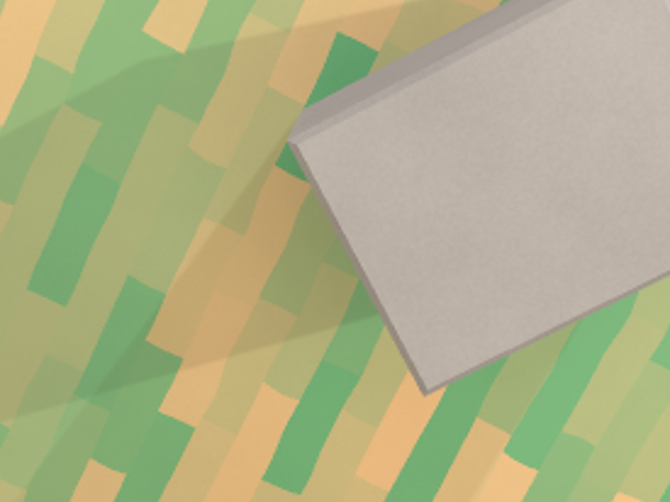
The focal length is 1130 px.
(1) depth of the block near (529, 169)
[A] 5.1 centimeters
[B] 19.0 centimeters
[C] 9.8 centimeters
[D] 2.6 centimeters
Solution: B
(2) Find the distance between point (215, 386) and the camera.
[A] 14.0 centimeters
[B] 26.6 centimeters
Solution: B
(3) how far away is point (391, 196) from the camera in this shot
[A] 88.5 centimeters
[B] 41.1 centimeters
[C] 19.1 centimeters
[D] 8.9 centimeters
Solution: C
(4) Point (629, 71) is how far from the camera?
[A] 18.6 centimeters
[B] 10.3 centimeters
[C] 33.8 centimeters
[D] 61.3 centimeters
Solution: A
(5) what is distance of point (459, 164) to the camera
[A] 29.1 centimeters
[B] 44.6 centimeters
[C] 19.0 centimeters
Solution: C
